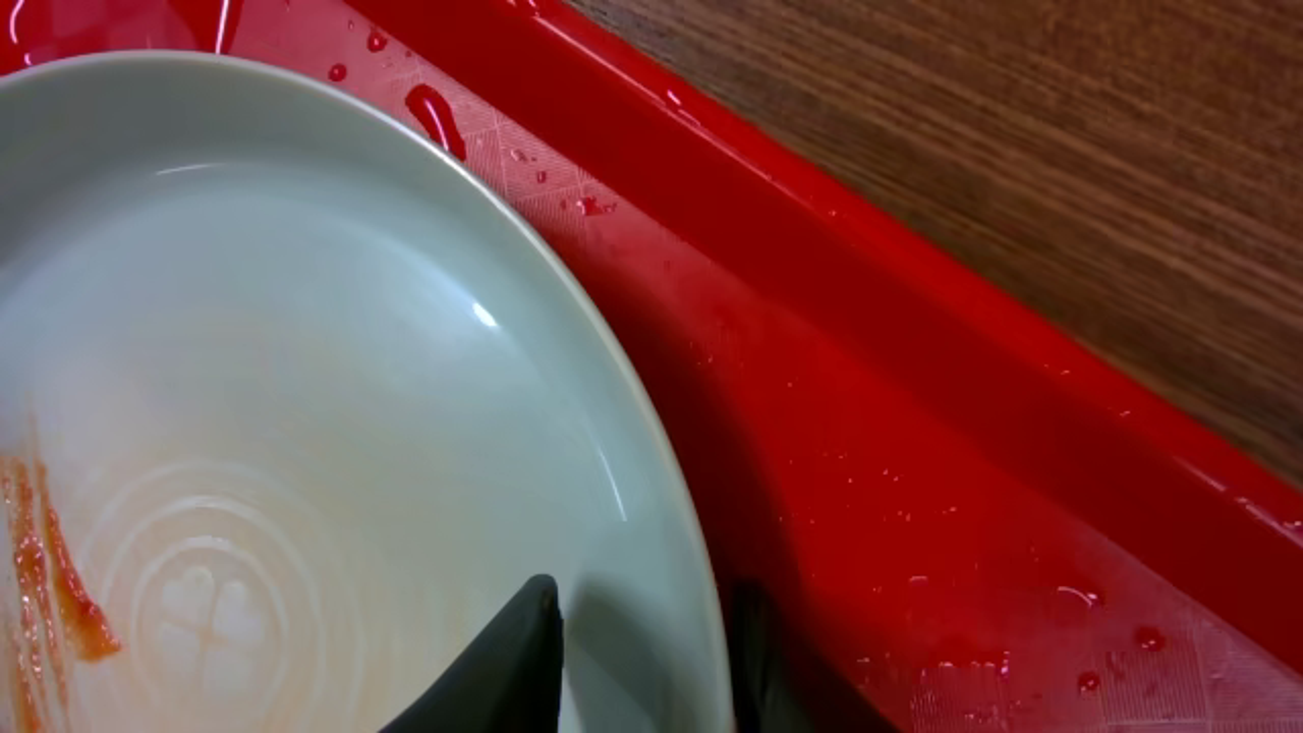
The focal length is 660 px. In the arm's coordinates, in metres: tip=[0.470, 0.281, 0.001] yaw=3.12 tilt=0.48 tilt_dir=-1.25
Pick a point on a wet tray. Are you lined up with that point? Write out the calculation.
Wet tray: at (876, 430)
Where the gripper would land: (644, 606)
Gap right in the picture ~ 0.032 m
Gap up in the picture ~ 0.026 m
Picture right, in the arm's axes = (cos(yaw), sin(yaw)) = (cos(3.12), sin(3.12)) = (-1.000, 0.022)
Picture up, in the arm's axes = (-sin(yaw), cos(yaw)) = (-0.022, -1.000)
Move = gap right * picture right + gap up * picture up = 0.032 * (-1.000, 0.022) + 0.026 * (-0.022, -1.000) = (-0.033, -0.025) m
Goal = tip + move = (0.470, 0.281) + (-0.033, -0.025) = (0.437, 0.256) m
Length of the move = sqrt((-0.033)**2 + (-0.025)**2) = 0.041 m
Lined up (within 0.02 m)? 0.041 >= 0.02, so no
